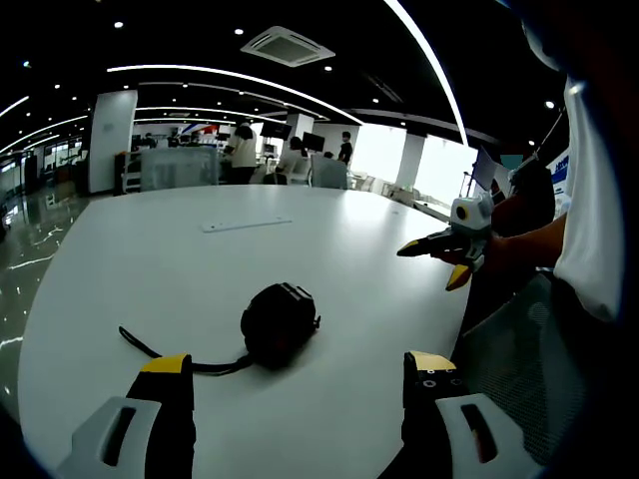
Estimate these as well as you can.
Q: I want to know how far the spot at [138, 248] is from the camera. No need to be exact.
A: about 36 centimeters
Q: the depth at the spot at [448, 329]? No need to be exact.
A: about 32 centimeters
Q: How far does the spot at [159, 134] sit from the spot at [138, 248]? No need to be exact.
A: about 696 centimeters
Q: Along the optical axis, what's the offset from the spot at [319, 172] to the spot at [438, 140]? No need to be exact.
A: about 270 centimeters
Q: Taking 70 centimeters as the threshold, is the spot at [153, 233] beyond it from the camera? Return a boolean.
A: false
Q: Can you tell how far the spot at [248, 202] is from the camera? No need to be exact.
A: about 80 centimeters
Q: What's the camera's distance to the spot at [159, 134]? No need to be exact.
A: about 454 centimeters
Q: Next, the distance between the spot at [448, 329] and the spot at [319, 172]. No need to be exact.
A: about 159 centimeters
